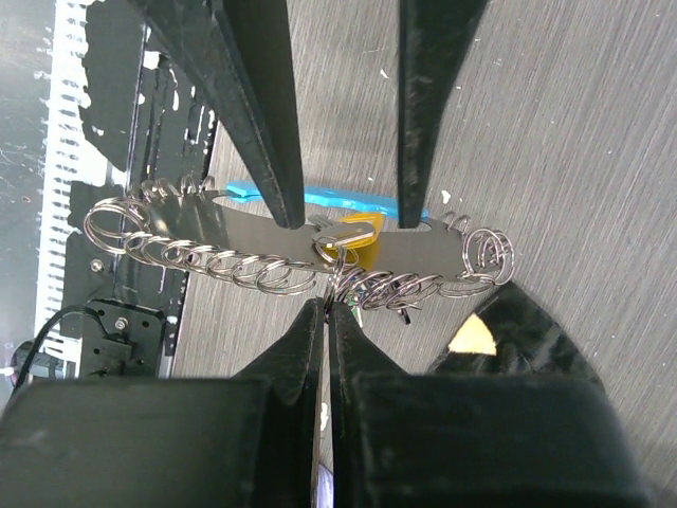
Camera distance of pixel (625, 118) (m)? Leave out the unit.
0.317
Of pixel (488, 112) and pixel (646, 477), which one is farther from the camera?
pixel (646, 477)
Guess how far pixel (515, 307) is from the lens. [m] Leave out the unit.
0.350
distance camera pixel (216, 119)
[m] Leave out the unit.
0.326
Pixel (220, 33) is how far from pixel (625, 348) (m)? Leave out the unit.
0.430
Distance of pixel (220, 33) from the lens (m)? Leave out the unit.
0.077
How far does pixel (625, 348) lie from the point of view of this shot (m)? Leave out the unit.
0.373
